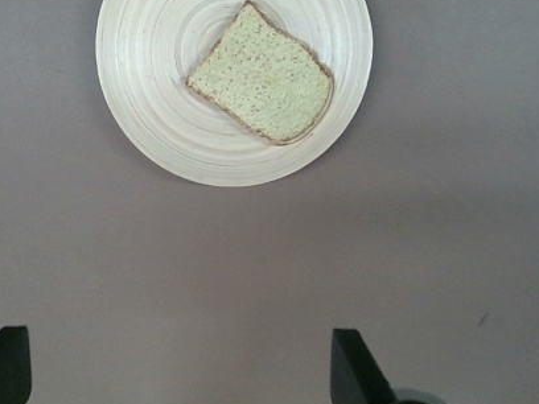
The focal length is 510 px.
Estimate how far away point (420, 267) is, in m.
0.627
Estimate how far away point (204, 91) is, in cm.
57.8
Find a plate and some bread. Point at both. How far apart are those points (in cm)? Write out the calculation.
Plate: at (168, 13), depth: about 57.6 cm
Bread: at (262, 91), depth: about 56.8 cm
Offset across the image: about 13.7 cm
Depth offset = 57.6 - 56.8 = 0.8 cm
Straight-line distance = sqrt(offset across the image^2 + depth offset^2) = sqrt(13.7^2 + 0.8^2) = 13.7 cm
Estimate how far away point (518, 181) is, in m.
0.604
